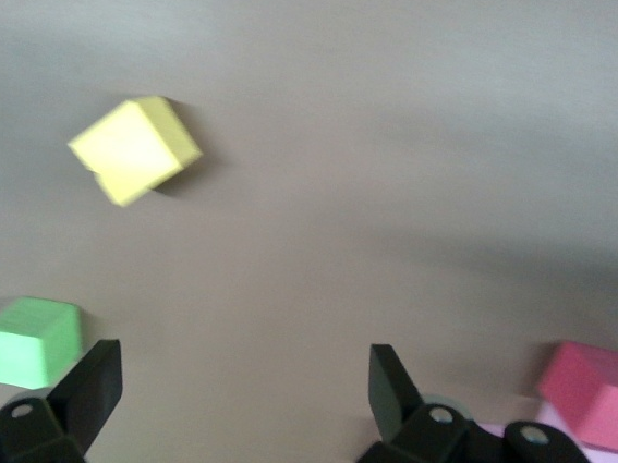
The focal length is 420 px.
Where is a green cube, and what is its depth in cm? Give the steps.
Location: (31, 342)
Edge pixels: (29, 297), (29, 388)
Apparent size = 388 - 297 = 91 px
Physical size: about 8.8 cm
Distance = focal length * physical size / apparent size = 420 * 8.8 / 91 = 40.6 cm
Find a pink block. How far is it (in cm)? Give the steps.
Location: (580, 380)
Edge pixels: (578, 343), (578, 438)
Apparent size = 438 - 343 = 95 px
Physical size: about 7.9 cm
Distance = focal length * physical size / apparent size = 420 * 7.9 / 95 = 34.9 cm
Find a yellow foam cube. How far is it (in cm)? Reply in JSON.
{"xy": [140, 146], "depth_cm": 31.4}
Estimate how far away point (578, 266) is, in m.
0.37
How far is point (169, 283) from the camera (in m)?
0.42
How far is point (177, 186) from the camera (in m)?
0.38
